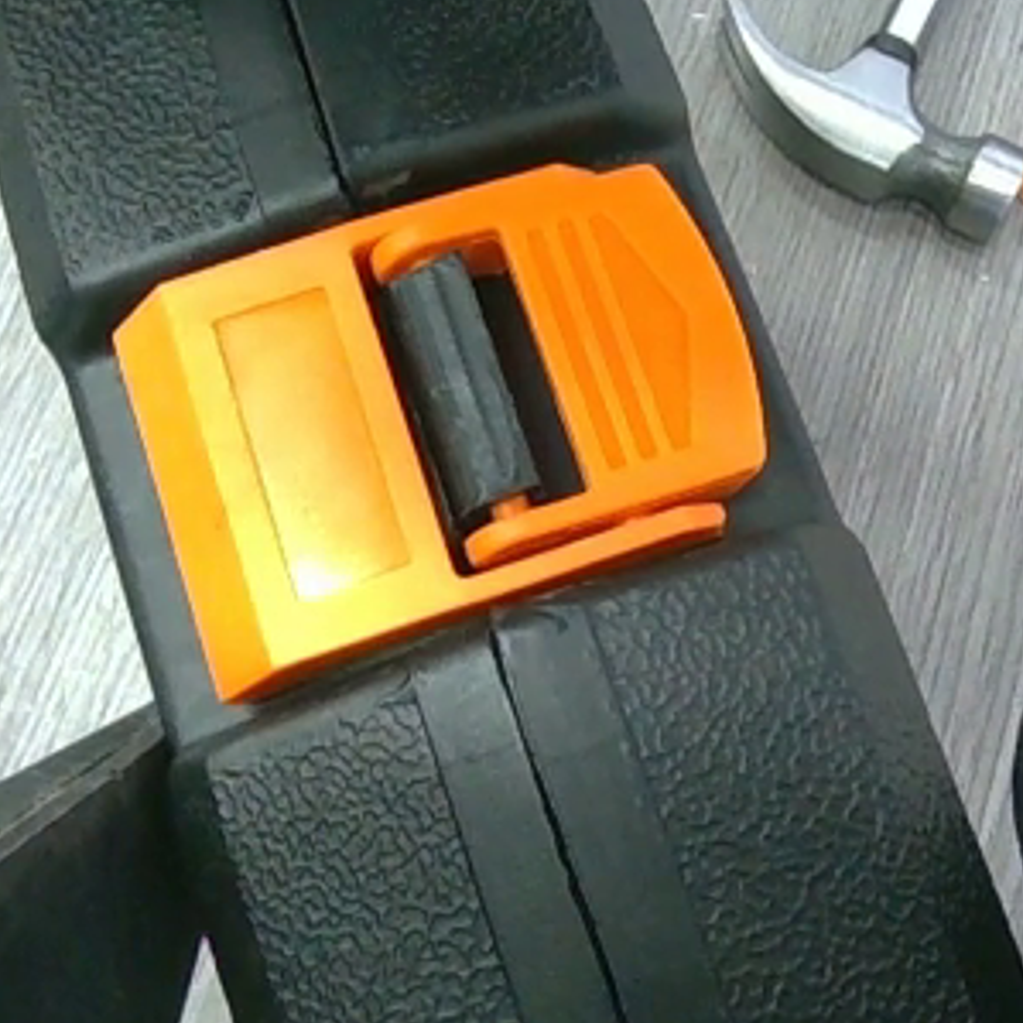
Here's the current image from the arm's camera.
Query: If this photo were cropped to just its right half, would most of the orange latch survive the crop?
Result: no
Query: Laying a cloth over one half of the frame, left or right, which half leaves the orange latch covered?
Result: left
